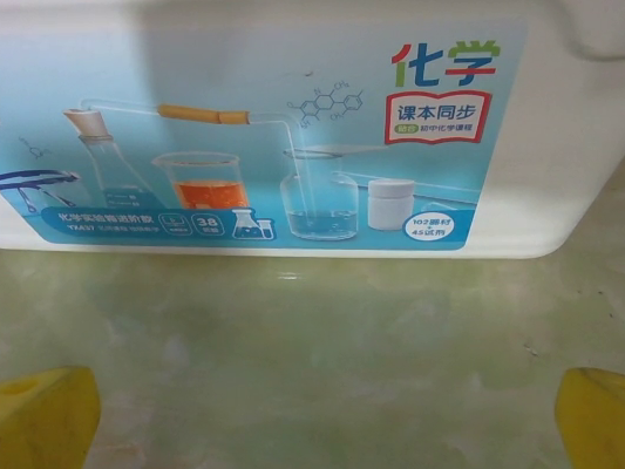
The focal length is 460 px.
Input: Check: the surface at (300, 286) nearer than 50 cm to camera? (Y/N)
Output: Y.
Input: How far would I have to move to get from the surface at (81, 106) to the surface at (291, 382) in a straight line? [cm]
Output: 11.8 cm.
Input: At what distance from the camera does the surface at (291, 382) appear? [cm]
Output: 17.4 cm.
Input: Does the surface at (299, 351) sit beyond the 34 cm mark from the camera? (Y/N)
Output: N.
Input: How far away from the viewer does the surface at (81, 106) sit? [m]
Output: 0.139 m.
